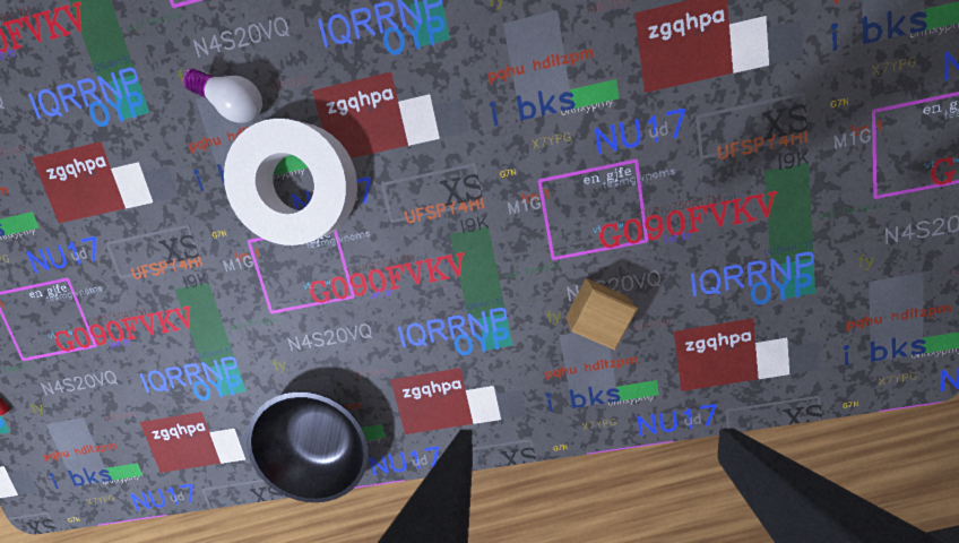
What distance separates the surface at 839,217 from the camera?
The camera depth at the surface at 839,217 is 25 centimeters.
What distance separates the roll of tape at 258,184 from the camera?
The camera depth at the roll of tape is 24 centimeters.
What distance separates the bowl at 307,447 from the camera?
The camera depth at the bowl is 29 centimeters.
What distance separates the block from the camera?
The camera depth at the block is 24 centimeters.
